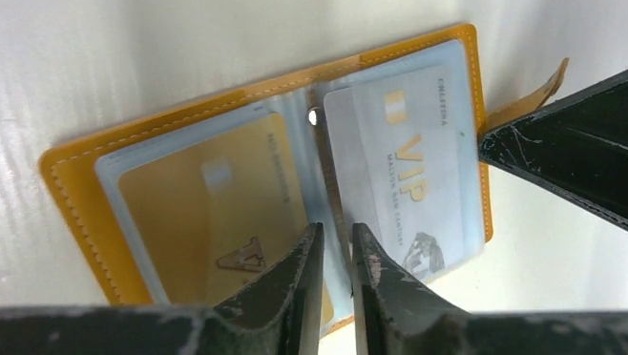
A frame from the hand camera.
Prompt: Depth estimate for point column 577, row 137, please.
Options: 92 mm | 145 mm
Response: 145 mm

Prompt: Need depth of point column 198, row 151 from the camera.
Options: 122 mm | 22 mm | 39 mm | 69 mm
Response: 122 mm

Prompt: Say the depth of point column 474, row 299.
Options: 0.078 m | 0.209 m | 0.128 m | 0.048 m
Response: 0.209 m

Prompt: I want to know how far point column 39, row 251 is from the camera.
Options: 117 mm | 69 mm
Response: 117 mm

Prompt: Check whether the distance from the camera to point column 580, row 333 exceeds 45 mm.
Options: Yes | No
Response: No

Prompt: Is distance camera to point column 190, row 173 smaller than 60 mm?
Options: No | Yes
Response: No

